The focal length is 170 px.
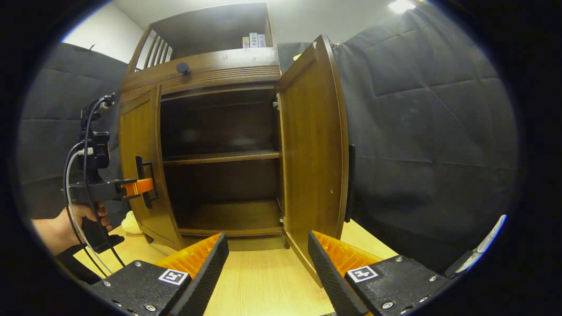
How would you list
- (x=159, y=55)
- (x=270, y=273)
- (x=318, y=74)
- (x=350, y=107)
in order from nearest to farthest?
(x=318, y=74) < (x=270, y=273) < (x=159, y=55) < (x=350, y=107)

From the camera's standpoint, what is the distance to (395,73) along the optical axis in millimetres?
624

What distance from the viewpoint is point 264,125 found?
786mm

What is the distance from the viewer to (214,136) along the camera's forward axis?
30.02 inches

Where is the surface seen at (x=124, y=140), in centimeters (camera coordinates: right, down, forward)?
(-43.7, -5.7, 32.2)

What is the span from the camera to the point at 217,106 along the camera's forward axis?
681 mm

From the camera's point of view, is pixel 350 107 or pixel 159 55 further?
pixel 350 107

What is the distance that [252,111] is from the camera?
76.6 cm

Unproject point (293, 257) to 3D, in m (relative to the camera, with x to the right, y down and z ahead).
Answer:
(0.049, 0.367, 0.458)

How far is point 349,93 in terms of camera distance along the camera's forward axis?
1009 millimetres

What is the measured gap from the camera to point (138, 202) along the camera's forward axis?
347 mm

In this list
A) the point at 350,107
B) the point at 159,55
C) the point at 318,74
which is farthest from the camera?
the point at 350,107

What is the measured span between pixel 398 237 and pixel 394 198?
0.246 m

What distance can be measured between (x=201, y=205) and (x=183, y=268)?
76.6 centimetres

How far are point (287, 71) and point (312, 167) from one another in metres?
0.249

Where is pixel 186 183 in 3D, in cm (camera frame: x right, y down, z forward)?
(-49.9, 15.5, 78.6)

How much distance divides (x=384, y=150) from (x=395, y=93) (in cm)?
35.5

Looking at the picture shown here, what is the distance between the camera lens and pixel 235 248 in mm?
518

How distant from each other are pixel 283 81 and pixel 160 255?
2.495ft

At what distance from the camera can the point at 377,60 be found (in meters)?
0.718

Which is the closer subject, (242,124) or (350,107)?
(242,124)

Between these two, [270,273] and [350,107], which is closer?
[270,273]

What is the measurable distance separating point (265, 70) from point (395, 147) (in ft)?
2.345
